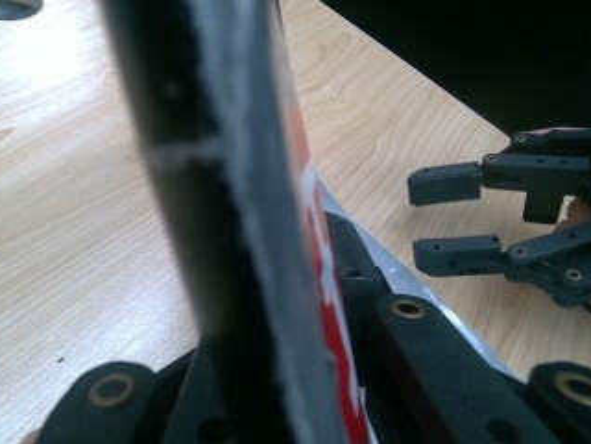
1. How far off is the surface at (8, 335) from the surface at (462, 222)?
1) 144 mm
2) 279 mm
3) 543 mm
2
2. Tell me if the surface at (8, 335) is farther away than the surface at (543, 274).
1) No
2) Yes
1
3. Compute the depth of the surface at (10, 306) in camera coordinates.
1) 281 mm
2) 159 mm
2
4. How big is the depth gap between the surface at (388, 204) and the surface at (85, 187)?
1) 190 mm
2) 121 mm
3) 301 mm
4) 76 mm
4
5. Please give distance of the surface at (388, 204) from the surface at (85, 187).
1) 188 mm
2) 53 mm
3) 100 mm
1
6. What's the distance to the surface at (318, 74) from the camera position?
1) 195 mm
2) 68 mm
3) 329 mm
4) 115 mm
3
